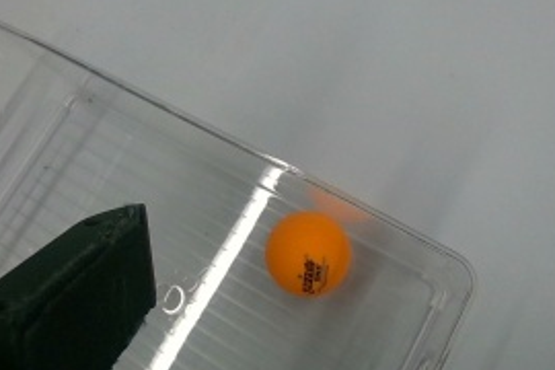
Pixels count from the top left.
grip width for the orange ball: 0.038 m
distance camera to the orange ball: 0.196 m
